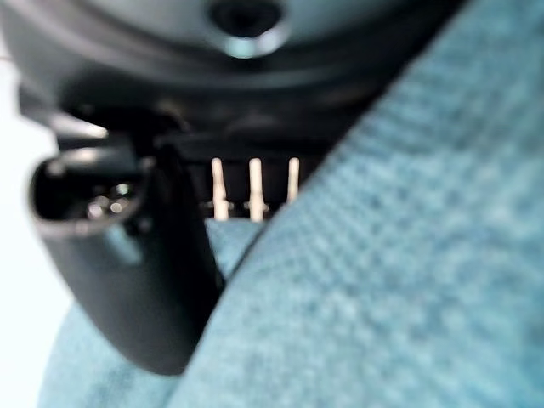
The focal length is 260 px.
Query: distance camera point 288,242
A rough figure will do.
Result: 68 millimetres
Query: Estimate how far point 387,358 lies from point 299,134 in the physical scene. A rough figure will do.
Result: 49 millimetres
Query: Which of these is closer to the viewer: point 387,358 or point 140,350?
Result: Point 387,358
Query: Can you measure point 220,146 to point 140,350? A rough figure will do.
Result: 70 millimetres
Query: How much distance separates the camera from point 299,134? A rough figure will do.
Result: 62 millimetres
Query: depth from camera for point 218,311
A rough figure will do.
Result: 75 millimetres
